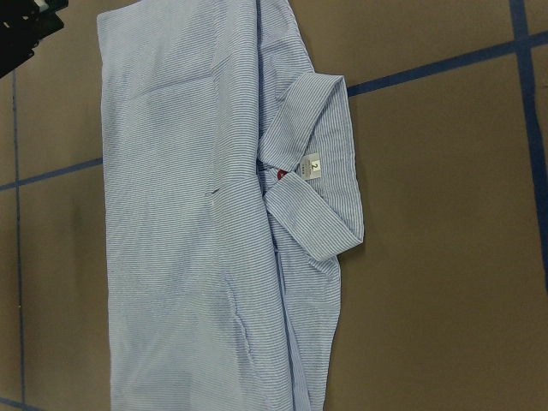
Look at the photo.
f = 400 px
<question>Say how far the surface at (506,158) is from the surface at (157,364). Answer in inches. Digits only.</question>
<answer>17.6</answer>
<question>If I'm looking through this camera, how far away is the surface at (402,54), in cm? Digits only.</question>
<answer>36.0</answer>
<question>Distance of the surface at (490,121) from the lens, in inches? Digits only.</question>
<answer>12.7</answer>
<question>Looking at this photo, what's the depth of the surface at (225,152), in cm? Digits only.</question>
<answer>44.3</answer>
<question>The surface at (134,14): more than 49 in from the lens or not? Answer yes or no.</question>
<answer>No.</answer>
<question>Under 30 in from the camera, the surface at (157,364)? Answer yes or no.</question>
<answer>Yes.</answer>
